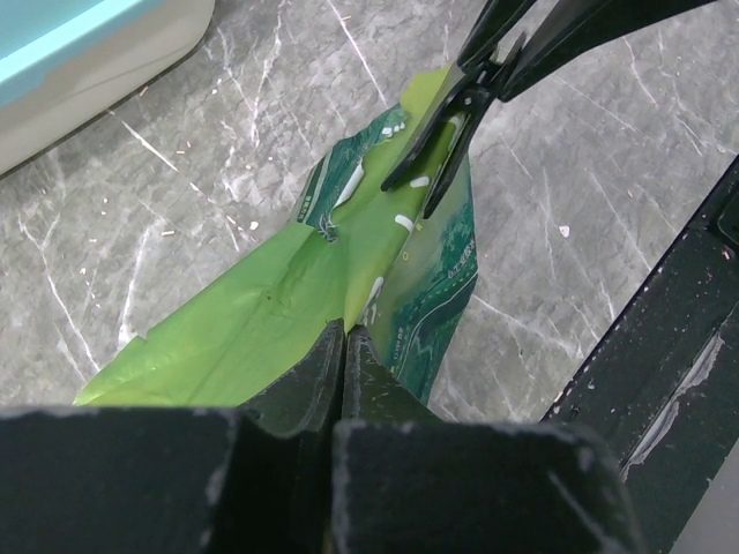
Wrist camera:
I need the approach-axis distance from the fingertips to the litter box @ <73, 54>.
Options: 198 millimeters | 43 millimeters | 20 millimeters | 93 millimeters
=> 198 millimeters
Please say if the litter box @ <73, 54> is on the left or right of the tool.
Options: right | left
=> left
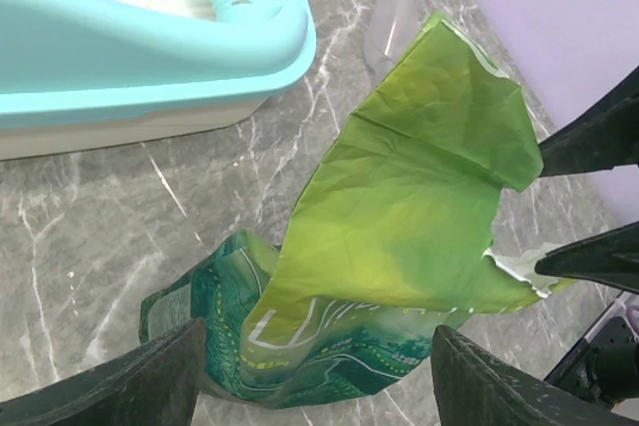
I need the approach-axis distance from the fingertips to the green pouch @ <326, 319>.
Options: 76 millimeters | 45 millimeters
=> 45 millimeters
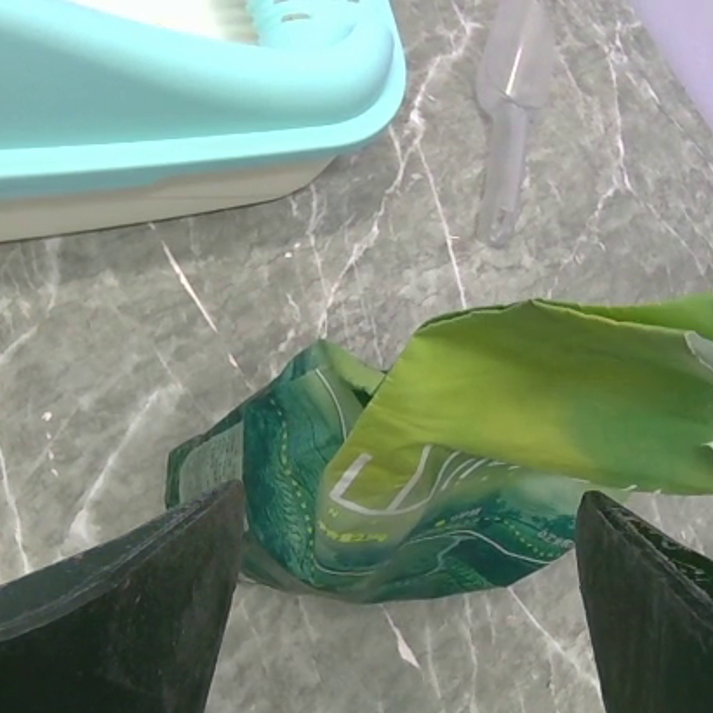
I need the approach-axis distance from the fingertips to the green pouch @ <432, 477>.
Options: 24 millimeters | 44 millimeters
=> 44 millimeters
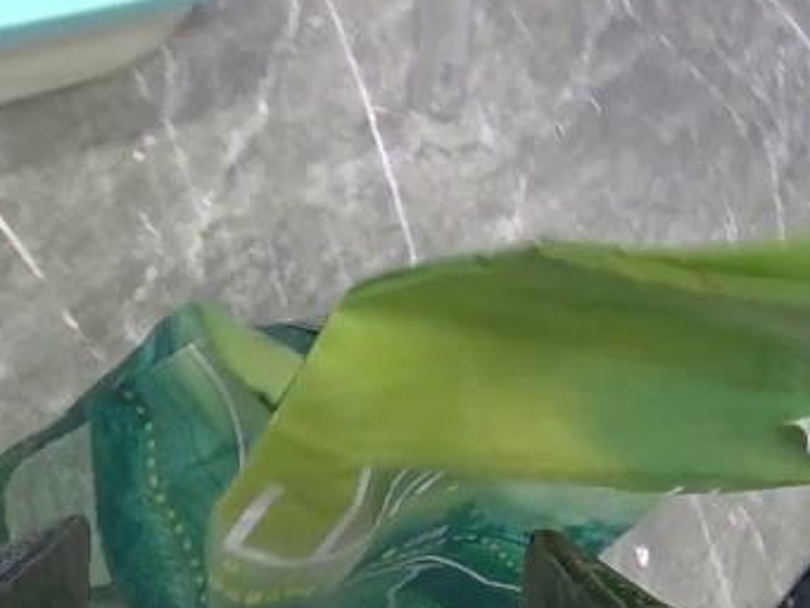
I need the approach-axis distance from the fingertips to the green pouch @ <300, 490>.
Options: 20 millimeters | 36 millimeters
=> 20 millimeters
